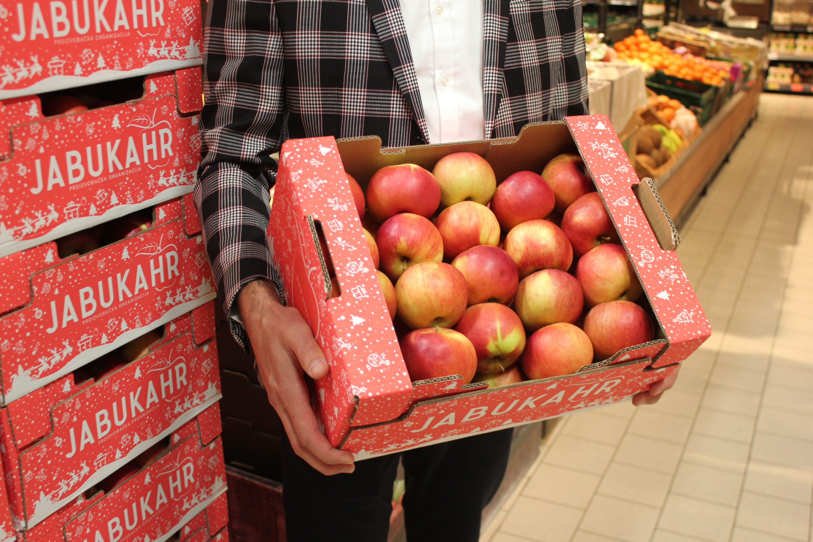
Along the camera's viewing axis, the apple located at (438, 354) is 98.3 cm out.
The range from the camera to the red cardboard box located at (366, 323) is 92.9 cm.
The z-distance from the camera to pixel (198, 291) is 132.9 cm.
Straight-line distance, the red cardboard box located at (366, 323) to the apple located at (438, 354): 9.4 cm.
